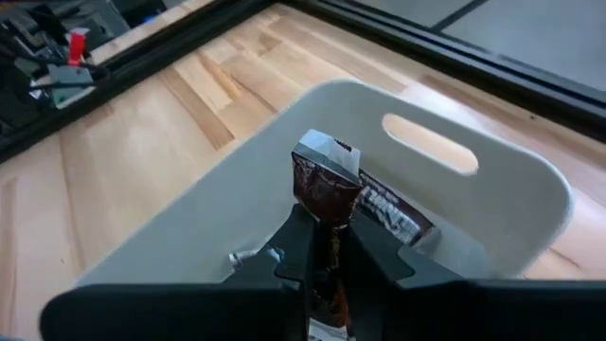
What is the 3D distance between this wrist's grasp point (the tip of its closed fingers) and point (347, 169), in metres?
0.03

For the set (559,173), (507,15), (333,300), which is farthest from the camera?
(507,15)

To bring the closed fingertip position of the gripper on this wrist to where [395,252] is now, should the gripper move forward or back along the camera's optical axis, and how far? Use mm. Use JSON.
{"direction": "back", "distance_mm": 38}

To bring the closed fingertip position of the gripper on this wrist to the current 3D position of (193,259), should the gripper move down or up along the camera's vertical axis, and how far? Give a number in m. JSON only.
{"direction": "down", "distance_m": 0.035}

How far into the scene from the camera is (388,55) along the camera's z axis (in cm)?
31.7

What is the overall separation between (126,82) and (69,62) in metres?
0.07

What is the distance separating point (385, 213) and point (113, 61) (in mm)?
427

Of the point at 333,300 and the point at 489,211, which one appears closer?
the point at 333,300

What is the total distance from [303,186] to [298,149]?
0.01 m

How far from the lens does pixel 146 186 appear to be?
0.29 meters

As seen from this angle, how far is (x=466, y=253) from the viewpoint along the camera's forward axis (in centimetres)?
17.7

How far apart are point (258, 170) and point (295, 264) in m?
0.12

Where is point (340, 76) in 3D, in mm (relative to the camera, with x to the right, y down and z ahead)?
(40, -94, 315)

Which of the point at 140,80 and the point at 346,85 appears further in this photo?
the point at 140,80

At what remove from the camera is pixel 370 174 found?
0.22 metres

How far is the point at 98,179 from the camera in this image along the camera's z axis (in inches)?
12.13

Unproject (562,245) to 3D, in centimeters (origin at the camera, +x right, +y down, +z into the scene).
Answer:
(15.0, 4.4, 17.4)

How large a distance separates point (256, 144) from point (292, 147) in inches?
1.07

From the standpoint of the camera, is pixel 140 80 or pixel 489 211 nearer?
pixel 489 211

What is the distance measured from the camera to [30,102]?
363mm

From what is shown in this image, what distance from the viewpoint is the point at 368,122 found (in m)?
0.19

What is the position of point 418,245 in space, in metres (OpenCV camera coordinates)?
(0.067, 0.045, 0.177)

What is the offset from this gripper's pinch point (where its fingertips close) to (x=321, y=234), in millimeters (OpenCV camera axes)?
(-4, 2, -16)

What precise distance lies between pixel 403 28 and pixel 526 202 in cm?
24.1

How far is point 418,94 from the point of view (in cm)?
27.3

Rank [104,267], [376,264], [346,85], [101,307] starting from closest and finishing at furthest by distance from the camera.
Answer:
[101,307] → [376,264] → [104,267] → [346,85]

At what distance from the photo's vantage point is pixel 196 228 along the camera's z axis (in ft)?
0.57
